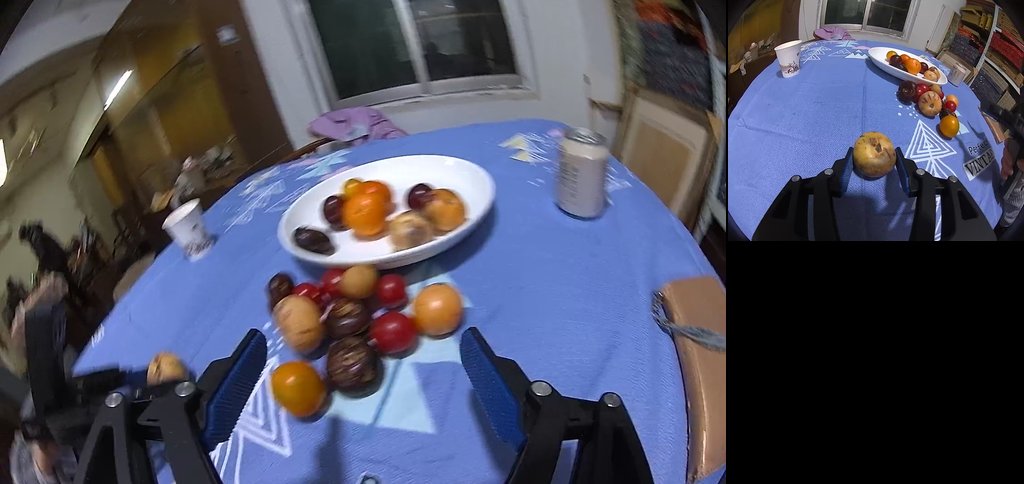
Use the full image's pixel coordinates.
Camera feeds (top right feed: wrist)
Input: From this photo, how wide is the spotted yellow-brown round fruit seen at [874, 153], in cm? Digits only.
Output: 4.0
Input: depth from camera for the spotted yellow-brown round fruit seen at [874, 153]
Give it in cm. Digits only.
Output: 9.6
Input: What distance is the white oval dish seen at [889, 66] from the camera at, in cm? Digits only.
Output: 22.3
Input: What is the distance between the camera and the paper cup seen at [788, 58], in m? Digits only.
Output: 0.172
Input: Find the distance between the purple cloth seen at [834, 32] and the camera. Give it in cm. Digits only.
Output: 77.2
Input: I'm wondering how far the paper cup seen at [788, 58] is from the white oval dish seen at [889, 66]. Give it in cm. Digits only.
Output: 23.4
